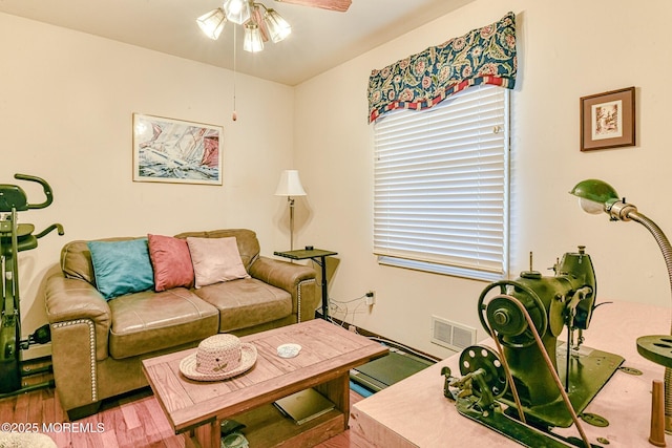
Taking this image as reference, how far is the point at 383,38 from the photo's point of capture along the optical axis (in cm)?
287

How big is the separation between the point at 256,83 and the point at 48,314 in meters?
2.85

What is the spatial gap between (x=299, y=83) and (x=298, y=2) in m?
2.28

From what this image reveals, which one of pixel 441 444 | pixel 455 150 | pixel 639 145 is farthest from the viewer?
pixel 455 150

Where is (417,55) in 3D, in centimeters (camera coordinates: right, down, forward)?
(61, -127, 262)

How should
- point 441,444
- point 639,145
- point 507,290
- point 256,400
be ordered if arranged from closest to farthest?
point 441,444
point 507,290
point 256,400
point 639,145

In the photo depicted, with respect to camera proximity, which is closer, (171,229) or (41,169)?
(41,169)

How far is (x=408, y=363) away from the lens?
257 cm

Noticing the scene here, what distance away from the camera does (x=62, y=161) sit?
2736mm

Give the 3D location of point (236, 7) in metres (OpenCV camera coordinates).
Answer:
(-0.51, -1.11, 1.79)

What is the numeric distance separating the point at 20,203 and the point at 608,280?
10.9 ft

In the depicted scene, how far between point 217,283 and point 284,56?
2.13 meters

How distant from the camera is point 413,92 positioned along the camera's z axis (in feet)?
8.71

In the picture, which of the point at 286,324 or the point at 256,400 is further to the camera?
the point at 286,324

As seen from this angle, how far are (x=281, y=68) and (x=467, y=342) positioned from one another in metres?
3.01

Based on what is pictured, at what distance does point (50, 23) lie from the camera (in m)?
2.64

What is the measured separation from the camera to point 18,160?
258 cm

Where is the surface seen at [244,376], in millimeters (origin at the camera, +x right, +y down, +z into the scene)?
(-388, 642, 1474)

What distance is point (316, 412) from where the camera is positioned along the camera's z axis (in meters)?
1.78

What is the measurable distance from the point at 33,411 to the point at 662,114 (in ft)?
11.9

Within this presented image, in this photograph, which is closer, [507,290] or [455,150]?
[507,290]

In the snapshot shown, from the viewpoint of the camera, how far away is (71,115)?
277 centimetres

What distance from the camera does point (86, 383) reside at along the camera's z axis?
1.92m
